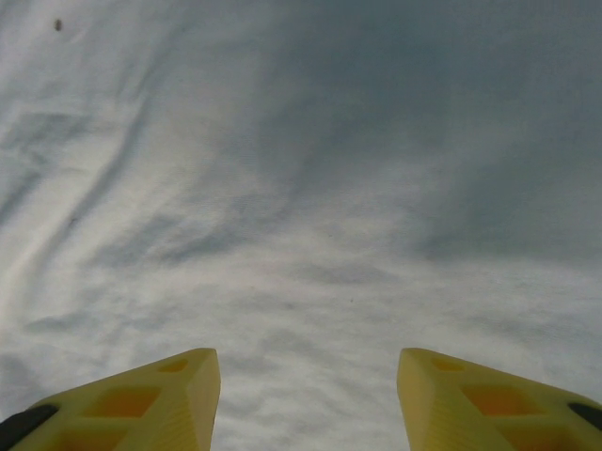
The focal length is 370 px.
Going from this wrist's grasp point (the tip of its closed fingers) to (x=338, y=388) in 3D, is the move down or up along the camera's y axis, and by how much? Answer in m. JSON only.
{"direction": "down", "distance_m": 0.027}

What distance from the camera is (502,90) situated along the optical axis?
9.7 centimetres

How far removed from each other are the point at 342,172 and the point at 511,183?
0.159 ft

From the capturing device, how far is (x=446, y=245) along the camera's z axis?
114 mm

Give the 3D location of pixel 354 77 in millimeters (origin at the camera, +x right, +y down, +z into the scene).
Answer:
(15, -45, 108)

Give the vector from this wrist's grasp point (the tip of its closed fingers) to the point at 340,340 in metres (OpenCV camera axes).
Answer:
(0.012, 0.006, 0.043)

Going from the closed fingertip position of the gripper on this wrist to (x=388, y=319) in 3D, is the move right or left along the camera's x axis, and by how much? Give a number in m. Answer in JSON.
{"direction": "right", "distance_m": 0.028}

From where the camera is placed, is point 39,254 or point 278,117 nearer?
point 278,117

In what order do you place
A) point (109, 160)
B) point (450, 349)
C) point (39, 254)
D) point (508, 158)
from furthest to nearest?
point (39, 254) > point (109, 160) > point (450, 349) > point (508, 158)

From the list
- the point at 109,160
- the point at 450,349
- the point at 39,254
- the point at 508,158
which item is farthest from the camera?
the point at 39,254

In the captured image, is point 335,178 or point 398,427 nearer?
point 335,178

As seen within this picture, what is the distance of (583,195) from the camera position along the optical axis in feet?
0.32

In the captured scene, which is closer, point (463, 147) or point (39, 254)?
point (463, 147)

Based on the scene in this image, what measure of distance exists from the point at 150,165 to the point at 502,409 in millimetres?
132

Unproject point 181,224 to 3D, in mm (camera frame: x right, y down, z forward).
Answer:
(-47, -2, 143)

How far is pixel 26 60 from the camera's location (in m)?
0.14

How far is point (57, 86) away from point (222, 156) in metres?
0.07

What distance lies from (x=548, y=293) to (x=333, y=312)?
0.222 ft

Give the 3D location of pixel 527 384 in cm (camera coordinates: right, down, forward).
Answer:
(4.2, 2.9, 6.9)

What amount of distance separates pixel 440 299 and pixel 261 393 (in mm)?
86

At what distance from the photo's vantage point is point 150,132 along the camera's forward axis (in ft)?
0.44

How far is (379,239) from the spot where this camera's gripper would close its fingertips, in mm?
48

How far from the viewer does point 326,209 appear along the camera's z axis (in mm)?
122

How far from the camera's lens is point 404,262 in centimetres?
11.9

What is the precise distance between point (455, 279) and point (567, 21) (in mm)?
74

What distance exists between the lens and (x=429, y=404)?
72 millimetres

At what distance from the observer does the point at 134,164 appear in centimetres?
14.2
